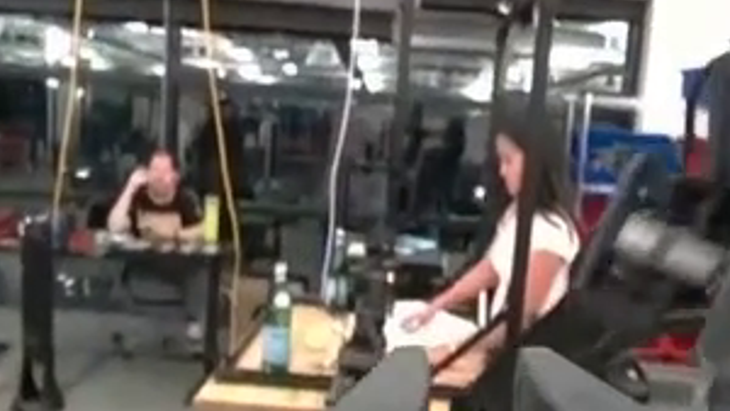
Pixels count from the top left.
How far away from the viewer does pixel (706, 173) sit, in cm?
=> 25.7cm
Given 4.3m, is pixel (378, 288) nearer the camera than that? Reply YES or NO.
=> YES
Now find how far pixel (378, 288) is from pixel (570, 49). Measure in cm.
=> 316.9cm
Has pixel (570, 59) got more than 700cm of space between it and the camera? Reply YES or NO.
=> NO
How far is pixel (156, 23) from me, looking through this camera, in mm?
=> 4546mm
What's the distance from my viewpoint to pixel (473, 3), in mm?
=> 4642mm
